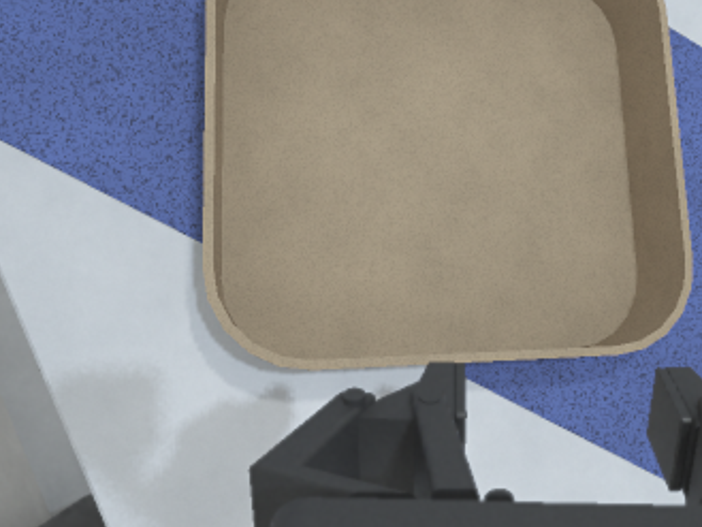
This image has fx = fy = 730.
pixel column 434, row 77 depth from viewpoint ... 42.3 centimetres
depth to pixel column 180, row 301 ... 39.8 centimetres
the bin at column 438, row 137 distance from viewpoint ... 41.8 centimetres
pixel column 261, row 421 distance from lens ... 39.3 centimetres
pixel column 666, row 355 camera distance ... 41.7 centimetres
